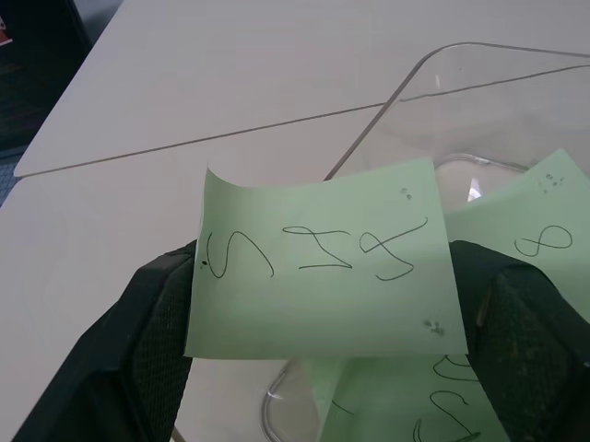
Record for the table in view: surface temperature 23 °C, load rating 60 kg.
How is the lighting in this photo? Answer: The lighting is soft and somewhat dim, with a small bright reflection on the clear plastic.
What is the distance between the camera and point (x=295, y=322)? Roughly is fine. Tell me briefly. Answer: 81 millimeters, roughly.
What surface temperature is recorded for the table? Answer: 23 °C
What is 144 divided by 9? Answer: 16
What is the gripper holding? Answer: It is holding a pale green piece of paper with dark handwriting between its black fingers.
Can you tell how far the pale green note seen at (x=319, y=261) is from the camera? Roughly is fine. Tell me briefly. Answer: Looks like 89 millimeters.
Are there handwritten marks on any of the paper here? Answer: Yes, there are dark handwritten marks on the paper.
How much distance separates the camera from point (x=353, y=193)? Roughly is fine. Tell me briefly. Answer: That's 99 millimeters.
